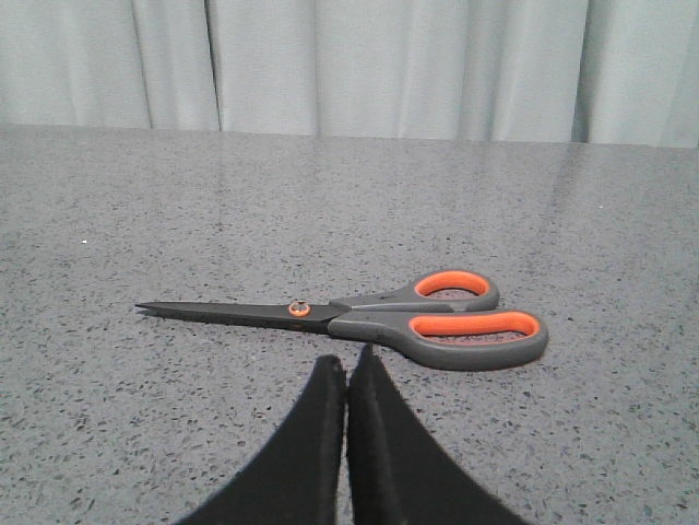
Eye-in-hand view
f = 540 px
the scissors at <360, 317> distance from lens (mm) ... 258
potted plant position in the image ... not in the image
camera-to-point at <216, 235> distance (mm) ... 356
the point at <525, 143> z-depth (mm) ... 610
